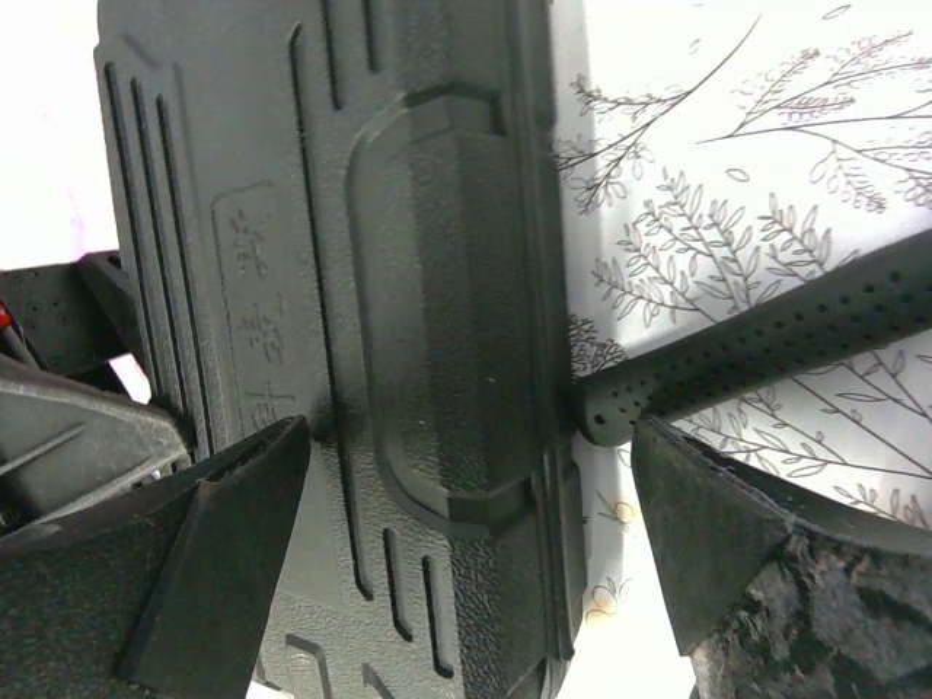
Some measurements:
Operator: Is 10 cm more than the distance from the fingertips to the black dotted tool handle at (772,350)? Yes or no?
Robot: Yes
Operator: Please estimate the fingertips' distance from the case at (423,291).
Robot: Something like 4 cm.
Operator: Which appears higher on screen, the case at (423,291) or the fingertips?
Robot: The case at (423,291) is higher in the picture.
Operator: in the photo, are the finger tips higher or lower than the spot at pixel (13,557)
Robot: In the photo, the finger tips appear higher than the spot at pixel (13,557).
